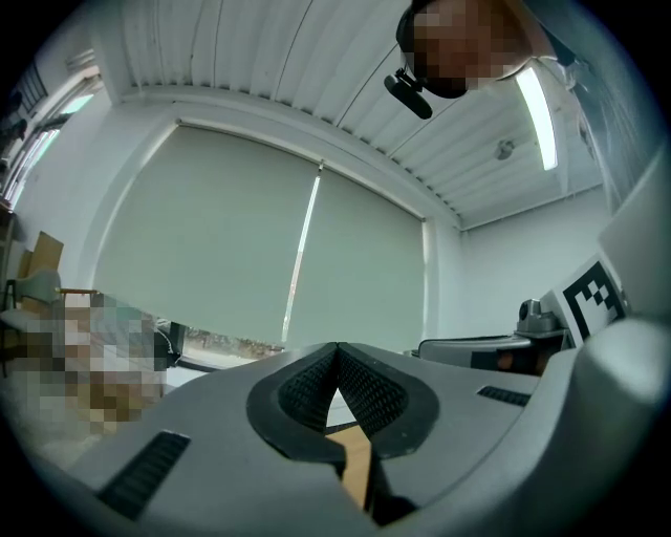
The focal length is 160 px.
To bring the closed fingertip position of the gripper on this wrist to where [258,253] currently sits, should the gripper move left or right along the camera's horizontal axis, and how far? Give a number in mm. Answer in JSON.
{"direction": "left", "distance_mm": 640}

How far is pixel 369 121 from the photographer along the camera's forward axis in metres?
1.388

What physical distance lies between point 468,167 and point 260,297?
2956 mm

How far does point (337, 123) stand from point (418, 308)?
8.436ft

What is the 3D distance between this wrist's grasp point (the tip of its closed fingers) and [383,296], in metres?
1.743

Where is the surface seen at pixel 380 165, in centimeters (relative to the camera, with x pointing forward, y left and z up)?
(173.8, -56.2, 126.6)

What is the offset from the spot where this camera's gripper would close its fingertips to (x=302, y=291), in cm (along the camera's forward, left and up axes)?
(124.0, 28.9, -15.8)

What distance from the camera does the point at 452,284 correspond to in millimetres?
2177

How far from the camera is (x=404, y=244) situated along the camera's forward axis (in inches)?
81.75

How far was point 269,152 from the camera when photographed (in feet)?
4.649

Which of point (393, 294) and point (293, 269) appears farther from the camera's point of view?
point (393, 294)

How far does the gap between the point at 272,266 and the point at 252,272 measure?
0.550 ft

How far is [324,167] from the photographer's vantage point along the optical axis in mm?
1703

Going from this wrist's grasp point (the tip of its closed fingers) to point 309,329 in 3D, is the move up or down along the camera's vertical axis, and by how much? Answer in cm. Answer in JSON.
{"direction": "down", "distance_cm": 49.6}

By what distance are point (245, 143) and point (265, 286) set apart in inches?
60.67

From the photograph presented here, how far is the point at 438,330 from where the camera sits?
1822 mm

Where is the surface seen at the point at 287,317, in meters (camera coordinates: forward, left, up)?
(1.253, 0.390, -0.420)

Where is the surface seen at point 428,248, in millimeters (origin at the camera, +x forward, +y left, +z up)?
(2268, -1464, 293)

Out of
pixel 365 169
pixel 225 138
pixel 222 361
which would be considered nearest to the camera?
pixel 222 361

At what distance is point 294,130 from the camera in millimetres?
1399

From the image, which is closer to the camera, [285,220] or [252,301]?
[252,301]

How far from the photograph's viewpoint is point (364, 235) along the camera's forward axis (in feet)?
5.816

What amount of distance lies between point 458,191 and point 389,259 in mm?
1769

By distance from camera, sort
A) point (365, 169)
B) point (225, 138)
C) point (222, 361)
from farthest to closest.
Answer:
1. point (365, 169)
2. point (225, 138)
3. point (222, 361)

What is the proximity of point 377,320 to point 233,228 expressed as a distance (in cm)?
167.1

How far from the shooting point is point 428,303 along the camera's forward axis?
205.0 centimetres

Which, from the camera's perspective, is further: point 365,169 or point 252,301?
point 365,169
